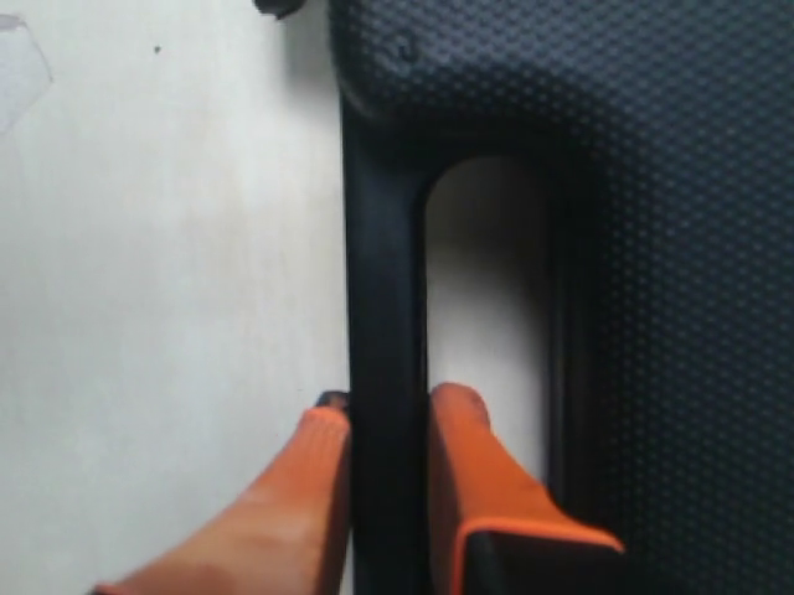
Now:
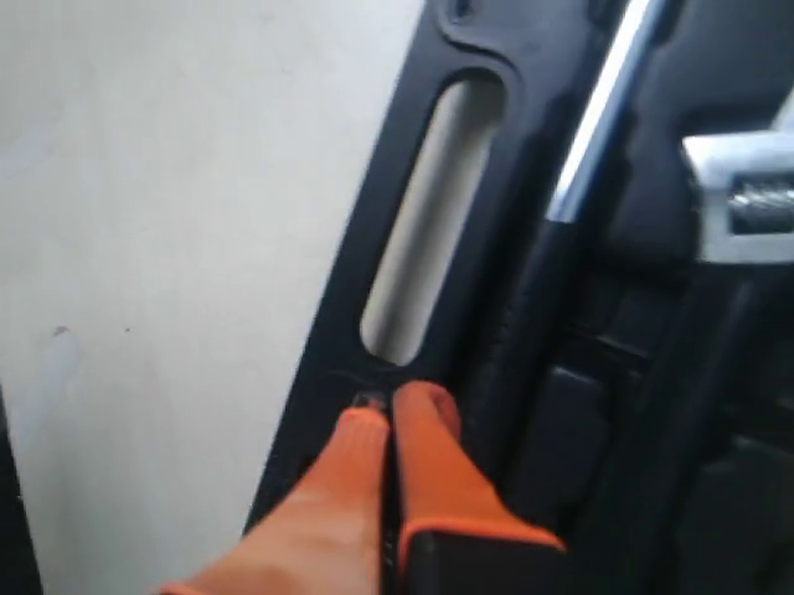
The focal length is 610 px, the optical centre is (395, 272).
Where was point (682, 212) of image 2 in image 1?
out of view
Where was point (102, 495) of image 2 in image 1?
[77, 305]
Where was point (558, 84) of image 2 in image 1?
out of view
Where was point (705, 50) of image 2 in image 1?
out of view
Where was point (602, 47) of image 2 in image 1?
out of view
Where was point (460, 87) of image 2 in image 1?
out of view
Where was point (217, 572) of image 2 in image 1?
on the gripper
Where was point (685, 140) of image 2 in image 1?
out of view
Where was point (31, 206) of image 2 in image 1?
out of view
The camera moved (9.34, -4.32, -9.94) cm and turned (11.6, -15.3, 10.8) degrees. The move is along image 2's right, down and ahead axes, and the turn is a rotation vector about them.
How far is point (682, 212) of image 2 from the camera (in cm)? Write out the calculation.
Match in image 1: out of view, so can't triangulate
Depth ≈ 15.4 cm
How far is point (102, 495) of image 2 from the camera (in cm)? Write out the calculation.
Match in image 1: (77, 305)
Lens distortion: small
Corrected for the turn = (77, 305) rotated by (-11.6, 15.3, -10.8) degrees = (276, 465)
Parallax in x = 276 − 102 = 174 px
Pixels from centre = 276 − 395 = -119 px
Depth = (focal length × move right − pixels from centre × move ahead) / parallax = (610 × 9.34 − (-119) × (-9.94)) / 174 = (5697.4 − 1182.86) / 174 = 4514.54 / 174 = 25.9 cm
